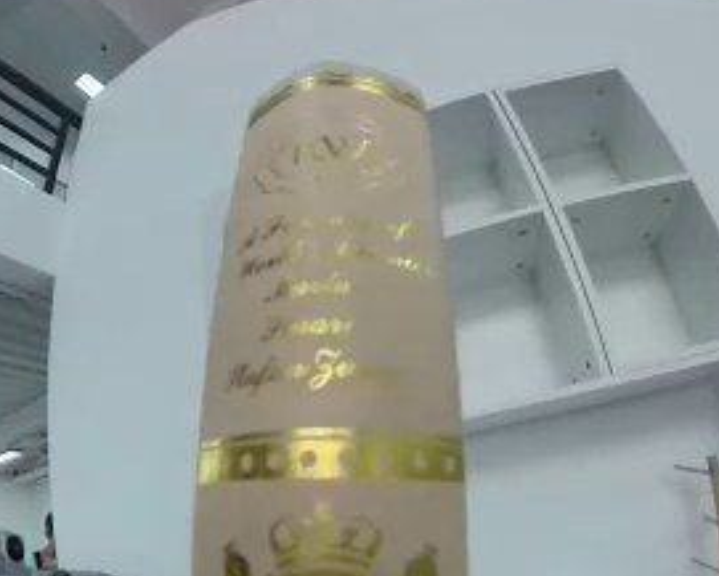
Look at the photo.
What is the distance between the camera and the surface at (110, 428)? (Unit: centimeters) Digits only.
117.0
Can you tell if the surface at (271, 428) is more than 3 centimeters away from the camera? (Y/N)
Y
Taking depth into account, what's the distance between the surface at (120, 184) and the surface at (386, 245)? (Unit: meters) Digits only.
1.998
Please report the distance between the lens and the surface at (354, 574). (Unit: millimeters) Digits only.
49
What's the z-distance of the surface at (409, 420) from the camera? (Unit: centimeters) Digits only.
6.6
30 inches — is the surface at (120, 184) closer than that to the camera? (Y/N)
N
